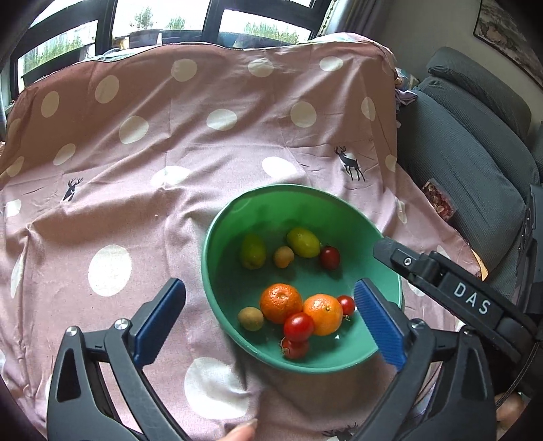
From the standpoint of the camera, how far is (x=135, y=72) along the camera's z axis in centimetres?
30.8

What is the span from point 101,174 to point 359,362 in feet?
1.328

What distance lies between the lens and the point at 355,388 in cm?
16.4

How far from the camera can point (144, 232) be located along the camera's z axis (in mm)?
229

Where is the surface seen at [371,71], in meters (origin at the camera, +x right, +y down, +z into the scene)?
(0.271, -0.414, 0.413)

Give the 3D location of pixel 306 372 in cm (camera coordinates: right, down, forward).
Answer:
(2.3, 10.3, 11.3)

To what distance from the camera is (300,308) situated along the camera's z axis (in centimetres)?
19.5

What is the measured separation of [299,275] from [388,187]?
0.390 meters

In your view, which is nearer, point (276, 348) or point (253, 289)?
point (276, 348)

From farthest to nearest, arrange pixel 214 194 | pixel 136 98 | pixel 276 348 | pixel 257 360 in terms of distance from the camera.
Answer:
pixel 136 98, pixel 214 194, pixel 276 348, pixel 257 360

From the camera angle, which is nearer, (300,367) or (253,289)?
(300,367)

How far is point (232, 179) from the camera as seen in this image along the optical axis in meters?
0.332

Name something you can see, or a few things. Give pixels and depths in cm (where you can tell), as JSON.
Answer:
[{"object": "grey sofa", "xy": [475, 153]}, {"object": "pink cloth", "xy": [135, 204], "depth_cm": 22.8}, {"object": "green bowl", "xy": [217, 237], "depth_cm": 19.0}, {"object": "small packet", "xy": [437, 200], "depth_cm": 43.3}]

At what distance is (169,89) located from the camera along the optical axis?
1.167 ft

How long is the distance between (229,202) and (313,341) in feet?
0.559

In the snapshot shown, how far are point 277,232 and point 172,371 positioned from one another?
0.687 feet

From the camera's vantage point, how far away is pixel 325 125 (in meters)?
0.457

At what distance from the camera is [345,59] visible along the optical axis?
16.39 inches
